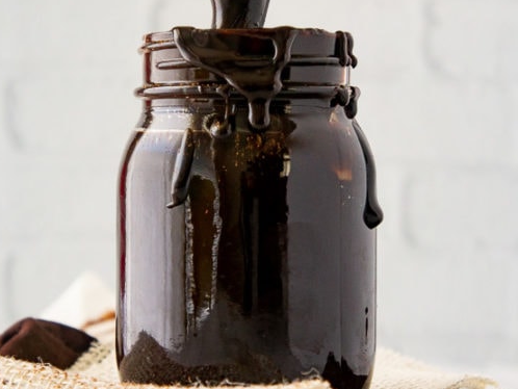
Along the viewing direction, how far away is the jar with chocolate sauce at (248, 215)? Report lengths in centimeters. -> 57.5 cm.
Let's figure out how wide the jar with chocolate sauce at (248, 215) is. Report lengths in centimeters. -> 8.3 cm.
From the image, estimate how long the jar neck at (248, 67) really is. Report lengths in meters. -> 0.067 m.
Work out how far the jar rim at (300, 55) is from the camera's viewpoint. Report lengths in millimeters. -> 587 mm.
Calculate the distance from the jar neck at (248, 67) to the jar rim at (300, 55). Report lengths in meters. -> 0.020 m.
